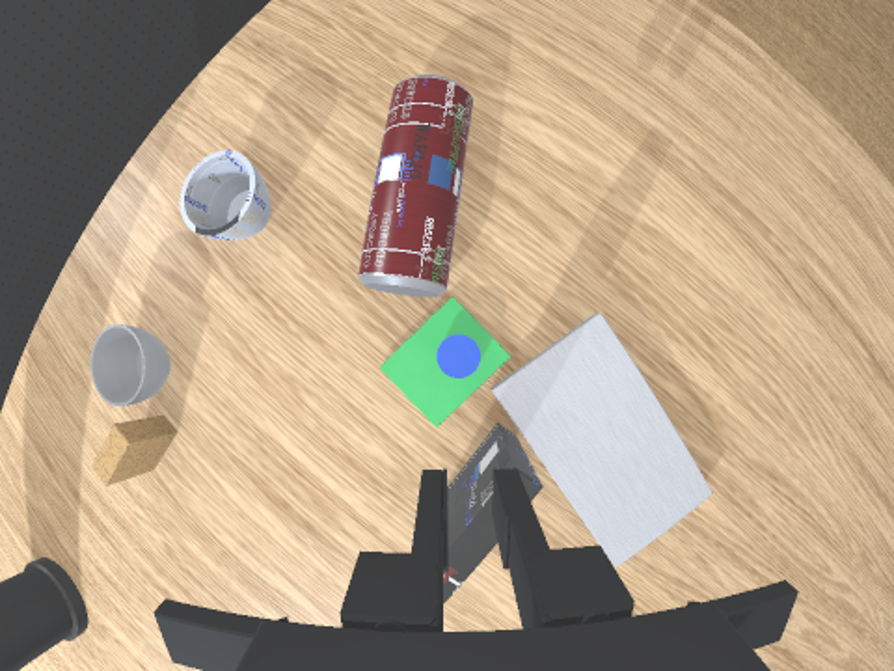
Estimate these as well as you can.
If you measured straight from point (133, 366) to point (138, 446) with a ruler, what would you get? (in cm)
8 cm
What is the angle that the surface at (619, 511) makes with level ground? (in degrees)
0 degrees
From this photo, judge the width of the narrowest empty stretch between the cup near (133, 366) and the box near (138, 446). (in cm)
1 cm
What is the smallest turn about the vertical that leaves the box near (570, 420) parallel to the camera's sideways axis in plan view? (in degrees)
55 degrees
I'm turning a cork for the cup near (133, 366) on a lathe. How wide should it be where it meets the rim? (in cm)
5 cm
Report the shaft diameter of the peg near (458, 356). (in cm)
3 cm
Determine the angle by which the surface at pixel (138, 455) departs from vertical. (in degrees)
0 degrees
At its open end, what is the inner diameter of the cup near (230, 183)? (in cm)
5 cm
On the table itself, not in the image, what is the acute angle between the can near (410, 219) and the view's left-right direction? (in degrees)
82 degrees
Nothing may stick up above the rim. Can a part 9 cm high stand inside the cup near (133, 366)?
no
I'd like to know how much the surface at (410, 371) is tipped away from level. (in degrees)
0 degrees
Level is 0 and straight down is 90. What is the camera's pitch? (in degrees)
86 degrees
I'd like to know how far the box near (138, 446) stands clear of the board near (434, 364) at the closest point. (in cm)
17 cm
